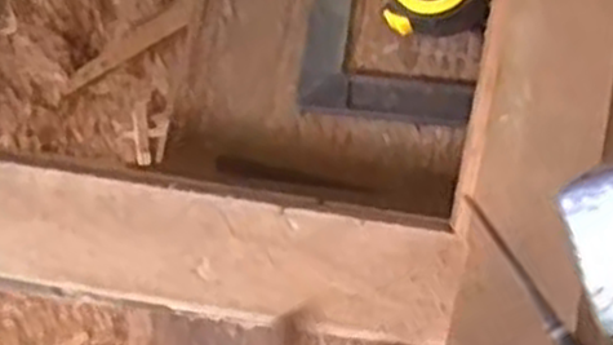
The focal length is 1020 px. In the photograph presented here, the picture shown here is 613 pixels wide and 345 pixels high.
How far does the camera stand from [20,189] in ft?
1.915

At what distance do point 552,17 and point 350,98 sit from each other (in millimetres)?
153

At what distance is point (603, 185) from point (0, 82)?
0.910m

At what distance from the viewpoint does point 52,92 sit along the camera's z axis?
1.170 meters

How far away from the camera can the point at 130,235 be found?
573 millimetres

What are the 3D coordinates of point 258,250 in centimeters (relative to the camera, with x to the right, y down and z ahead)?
(-2.5, 4.2, 56.0)

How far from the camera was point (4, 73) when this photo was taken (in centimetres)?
114.7

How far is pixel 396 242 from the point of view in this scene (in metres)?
0.552

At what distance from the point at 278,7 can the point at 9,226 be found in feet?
0.727

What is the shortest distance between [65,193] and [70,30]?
638 millimetres

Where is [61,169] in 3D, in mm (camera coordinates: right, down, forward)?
(-137, -1, 593)

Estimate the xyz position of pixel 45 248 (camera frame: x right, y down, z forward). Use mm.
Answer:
(-142, 42, 578)

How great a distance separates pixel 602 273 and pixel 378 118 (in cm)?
30.5

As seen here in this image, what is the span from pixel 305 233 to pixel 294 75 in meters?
0.140

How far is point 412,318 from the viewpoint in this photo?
53.8 cm

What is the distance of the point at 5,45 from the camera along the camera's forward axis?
45.41 inches

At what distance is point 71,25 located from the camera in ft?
3.887

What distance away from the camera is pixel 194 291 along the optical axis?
563mm
